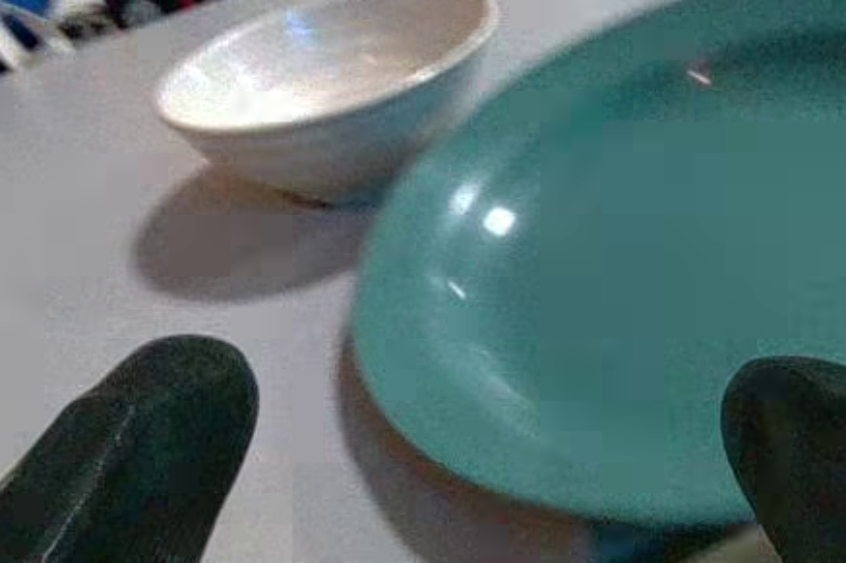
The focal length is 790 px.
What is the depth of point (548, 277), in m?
0.251
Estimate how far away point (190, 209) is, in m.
0.366
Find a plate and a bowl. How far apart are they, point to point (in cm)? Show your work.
Plate: at (552, 260), depth ≈ 25.8 cm
Bowl: at (310, 93), depth ≈ 40.0 cm
Difference in the image plane ≈ 13.6 cm
Depth difference = 40.0 - 25.8 = 14.2 cm
Distance = √(difference in the image plane² + depth difference²) = √(13.6² + 14.2²) = 19.7 cm
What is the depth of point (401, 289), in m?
0.247
